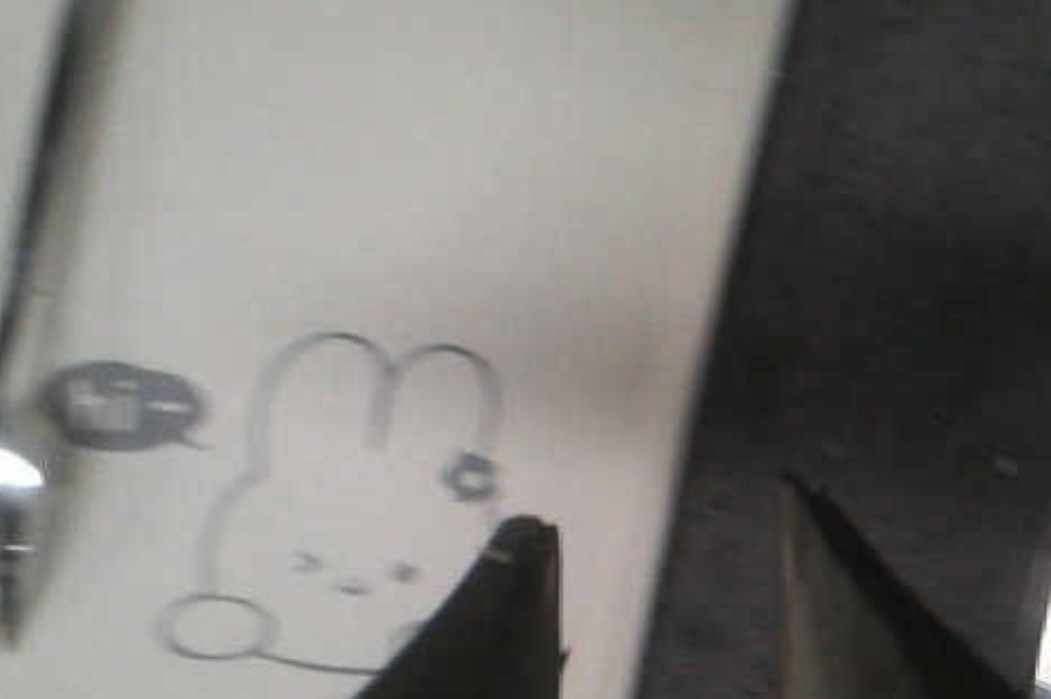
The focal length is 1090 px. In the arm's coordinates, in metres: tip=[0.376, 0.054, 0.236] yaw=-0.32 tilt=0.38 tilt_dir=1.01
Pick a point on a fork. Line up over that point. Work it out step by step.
Fork: at (1, 486)
Where the gripper would land: (625, 448)
Offset right in the image ≈ -0.125 m
Offset up in the image ≈ -0.004 m
Image right, in the arm's axes = (cos(yaw), sin(yaw)) = (cos(-0.32), sin(-0.32)) = (0.949, -0.315)
Image up, in the arm's axes = (-sin(yaw), cos(yaw)) = (0.315, 0.949)
Move = offset right × image right + offset up × image up = -0.125 × (0.949, -0.315) + (-0.004) × (0.315, 0.949) = (-0.120, 0.036) m
Target = tip + move = (0.376, 0.054) + (-0.120, 0.036) = (0.256, 0.090) m
Distance to move = √((-0.120)² + 0.036²) = 0.125 m
Lined up before moving (within 0.02 m)? 0.125 ≥ 0.02, so no
